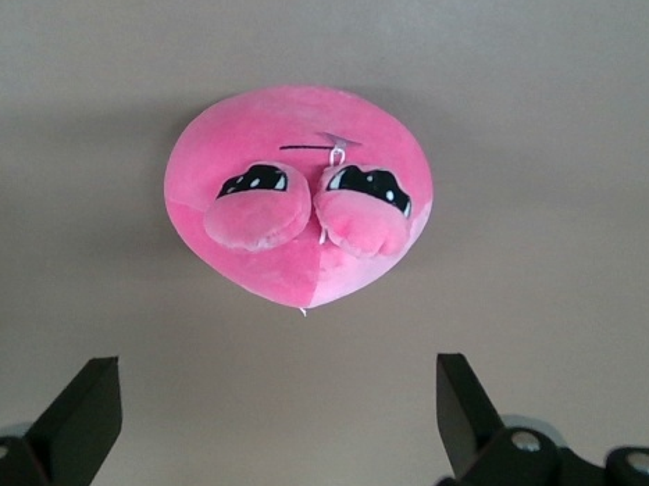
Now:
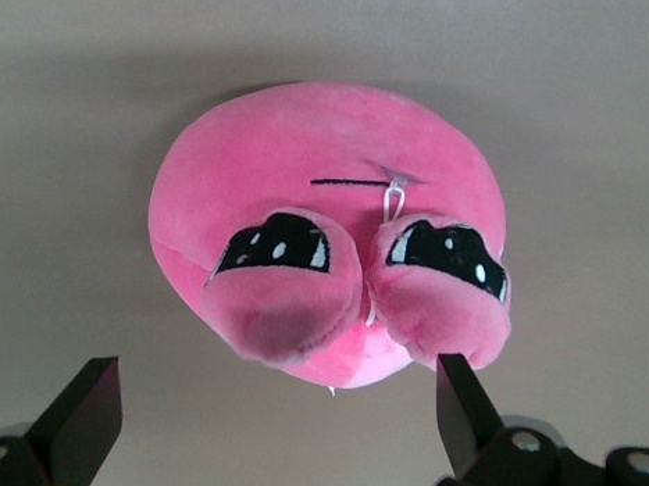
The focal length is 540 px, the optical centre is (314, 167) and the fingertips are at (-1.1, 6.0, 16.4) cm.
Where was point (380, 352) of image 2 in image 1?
[331, 265]
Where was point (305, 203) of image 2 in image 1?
[274, 160]
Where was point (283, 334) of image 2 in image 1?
[256, 228]
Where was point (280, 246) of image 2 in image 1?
[255, 180]
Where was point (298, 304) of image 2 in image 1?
[265, 210]
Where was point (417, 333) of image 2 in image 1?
[346, 232]
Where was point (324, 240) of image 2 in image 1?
[284, 176]
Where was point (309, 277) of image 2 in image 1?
[273, 193]
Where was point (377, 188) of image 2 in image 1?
[326, 150]
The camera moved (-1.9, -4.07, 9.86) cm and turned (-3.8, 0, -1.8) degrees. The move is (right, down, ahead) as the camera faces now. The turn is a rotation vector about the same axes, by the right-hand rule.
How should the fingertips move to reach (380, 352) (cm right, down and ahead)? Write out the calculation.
In image 1: (331, 265)
Lens distortion: small
Corrected for the turn = (331, 265) rotated by (3.8, 0, 1.8) degrees = (328, 229)
Parallax in y = 229 - 352 = -123 px
Pixels from centre = 229 - 167 = 62 px
Depth = (focal length · move down - pixels from centre · move ahead) / parallax = (540 · (-4.07) - 62 · 9.86) / (-123) = (-2197.8 - 611.32) / (-123) = -2809.12 / (-123) = 22.8 cm
Right of the camera = (x - centre x) · depth / focal length = (380 - 314) · 22.8 / 540 = 2.8 cm
Down from the camera = (y - centre y) · depth / focal length = (352 - 167) · 22.8 / 540 = 7.8 cm
From the fingertips = (right, down, depth) - fingertips = (2.8, 7.8, 22.8) - (-1.1, 6.0, 16.4) = (3.9, 1.8, 6.4) cm
Between the fingers? no
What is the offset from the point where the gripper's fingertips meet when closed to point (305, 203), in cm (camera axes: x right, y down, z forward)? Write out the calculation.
In image 1: (274, 160)
Lens distortion: small
Corrected for the turn = (274, 160) rotated by (3.8, 0, 1.8) degrees = (275, 123)
Parallax in y = 123 - 203 = -80 px
Pixels from centre = 123 - 167 = -44 px
Depth = (focal length · move down - pixels from centre · move ahead) / parallax = (540 · (-4.07) - (-44) · 9.86) / (-80) = (-2197.8 - (-433.84)) / (-80) = -1763.96 / (-80) = 22.0 cm
Right of the camera = (x - centre x) · depth / focal length = (305 - 314) · 22.0 / 540 = -0.4 cm
Down from the camera = (y - centre y) · depth / focal length = (203 - 167) · 22.0 / 540 = 1.5 cm
From the fingertips = (right, down, depth) - fingertips = (-0.4, 1.5, 22.0) - (-1.1, 6.0, 16.4) = (0.7, -4.5, 5.6) cm
Between the fingers? no
